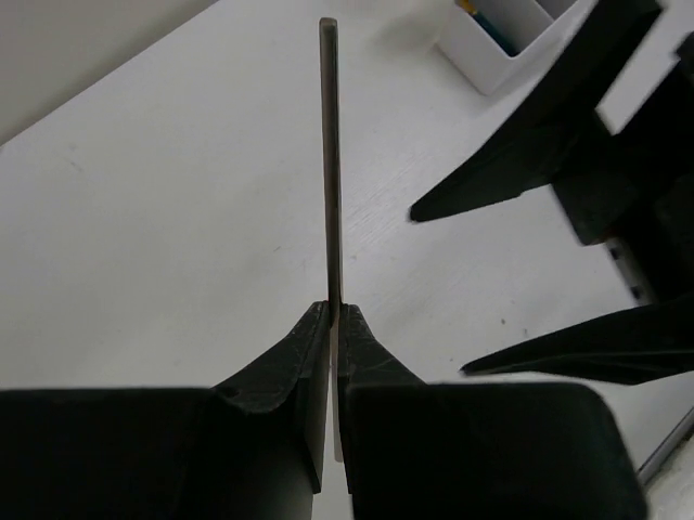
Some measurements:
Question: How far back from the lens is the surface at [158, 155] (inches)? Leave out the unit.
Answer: 17.8

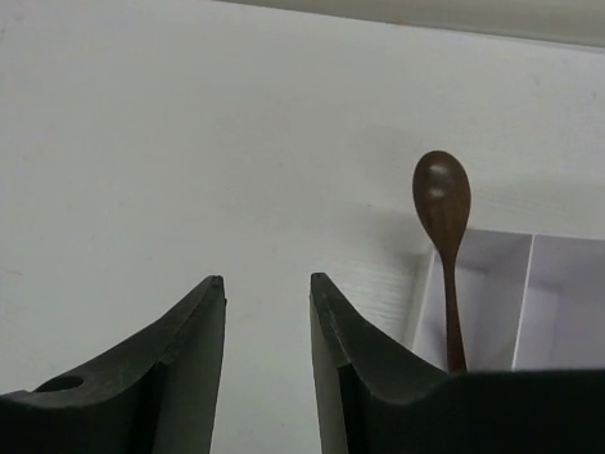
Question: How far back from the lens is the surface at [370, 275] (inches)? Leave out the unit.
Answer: 14.6

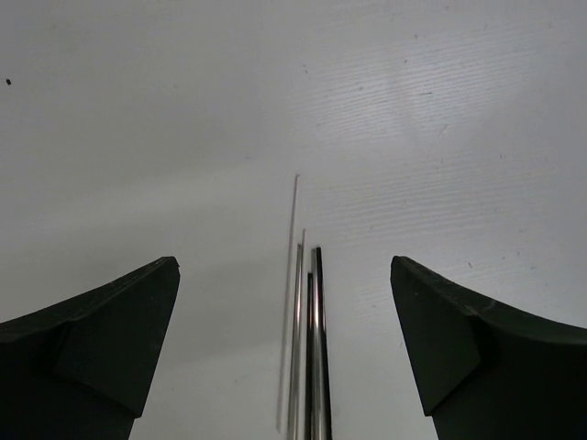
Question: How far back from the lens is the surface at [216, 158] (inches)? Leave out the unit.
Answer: 11.2

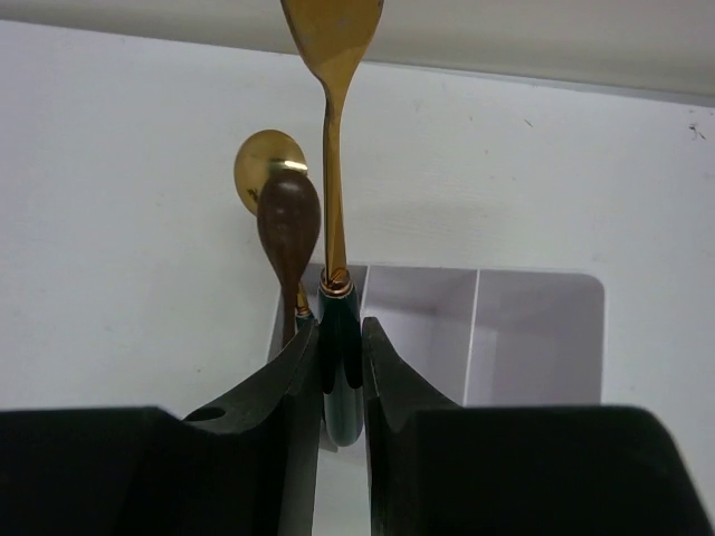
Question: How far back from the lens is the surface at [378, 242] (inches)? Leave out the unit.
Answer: 12.7

